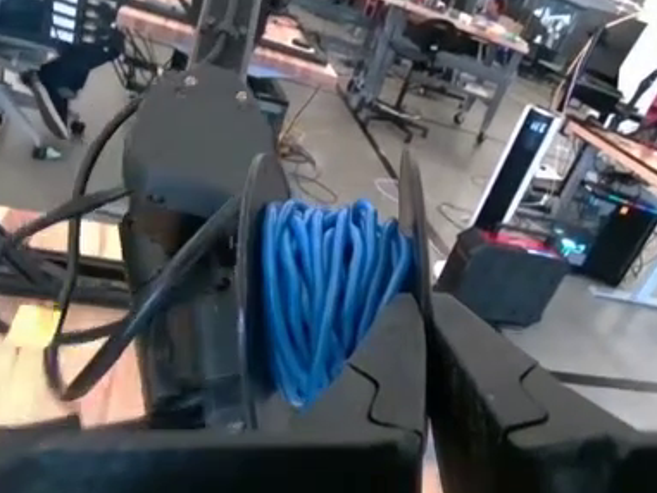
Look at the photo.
1. Please report the distance between the lens and the surface at x=616, y=37. (Unit: meters) Digits only.
3.96
2. Going by depth from the camera, is the surface at x=649, y=56 the nearer one relative to the surface at x=131, y=249? Yes or no?
No
3. Depth reading at the surface at x=585, y=392? (Unit: meters) Digits only.
2.38
4. How far from the camera would you say the surface at x=544, y=73 is? (Unit: meters) Digits only.
5.02
5. Given the surface at x=578, y=138 and the surface at x=273, y=362, return the one farther from the camera.
surface at x=578, y=138
